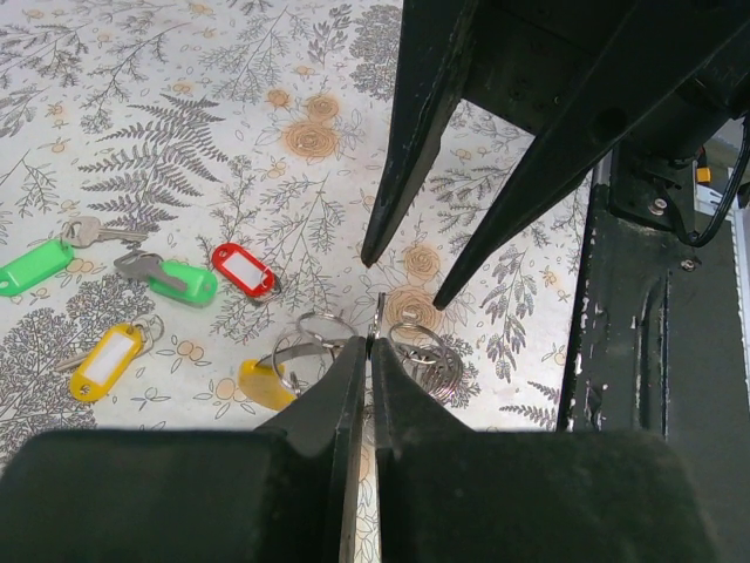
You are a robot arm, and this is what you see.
<question>Would pulling the yellow tag near [118, 346] toward the red-tagged key near [232, 260] mean dragging it to the left in the image?</question>
<answer>no</answer>
<question>If a detector's box slid from the red-tagged key near [232, 260] onto the yellow tag near [118, 346] by mistake, did it slide right or left?</question>
<answer>left</answer>
